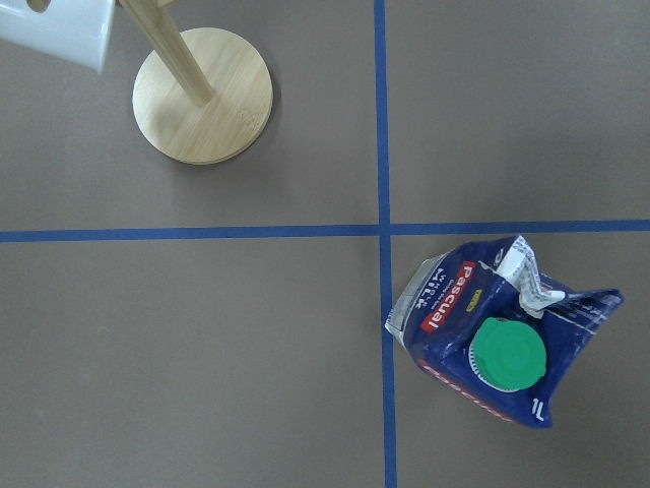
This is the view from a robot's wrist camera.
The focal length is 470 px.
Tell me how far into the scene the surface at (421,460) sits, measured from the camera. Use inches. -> 15.7
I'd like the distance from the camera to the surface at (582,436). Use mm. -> 395
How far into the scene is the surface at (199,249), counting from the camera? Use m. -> 0.426
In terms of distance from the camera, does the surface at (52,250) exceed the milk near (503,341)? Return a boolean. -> True
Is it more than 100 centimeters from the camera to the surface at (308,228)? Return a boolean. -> False
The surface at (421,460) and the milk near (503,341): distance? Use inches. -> 9.0
